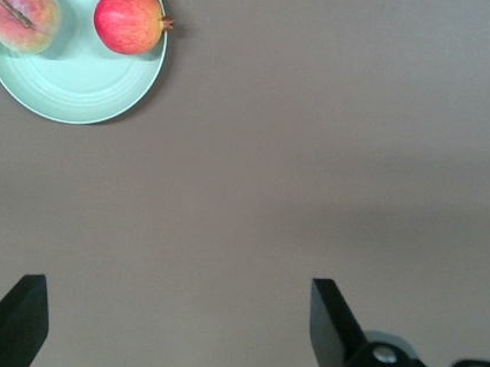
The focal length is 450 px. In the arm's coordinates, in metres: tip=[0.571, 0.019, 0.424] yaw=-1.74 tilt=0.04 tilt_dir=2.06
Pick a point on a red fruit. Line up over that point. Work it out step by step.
Red fruit: at (131, 22)
Going straight down, the gripper lands at: (211, 123)
Offset right in the image: about -0.084 m
Offset up in the image: about 0.124 m
Image right, in the arm's axes = (cos(yaw), sin(yaw)) = (cos(-1.74), sin(-1.74)) = (-0.168, -0.986)
Image up, in the arm's axes = (-sin(yaw), cos(yaw)) = (0.986, -0.168)
Move = offset right * image right + offset up * image up = -0.084 * (-0.168, -0.986) + 0.124 * (0.986, -0.168) = (0.136, 0.062) m
New position = tip + move = (0.571, 0.019) + (0.136, 0.062) = (0.707, 0.081) m
Distance to move = sqrt(0.136^2 + 0.062^2) = 0.149 m
Lined up to begin with (within 0.02 m)? 0.149 >= 0.02, so no
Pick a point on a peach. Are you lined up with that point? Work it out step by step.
Peach: at (26, 12)
Going straight down, the gripper lands at: (211, 123)
Offset right in the image: about -0.207 m
Offset up in the image: about 0.138 m
Image right, in the arm's axes = (cos(yaw), sin(yaw)) = (cos(-1.74), sin(-1.74)) = (-0.168, -0.986)
Image up, in the arm's axes = (-sin(yaw), cos(yaw)) = (0.986, -0.168)
Move = offset right * image right + offset up * image up = -0.207 * (-0.168, -0.986) + 0.138 * (0.986, -0.168) = (0.171, 0.181) m
New position = tip + move = (0.571, 0.019) + (0.171, 0.181) = (0.742, 0.200) m
Distance to move = sqrt(0.171^2 + 0.181^2) = 0.249 m
Lined up (within 0.02 m)? 0.249 >= 0.02, so no
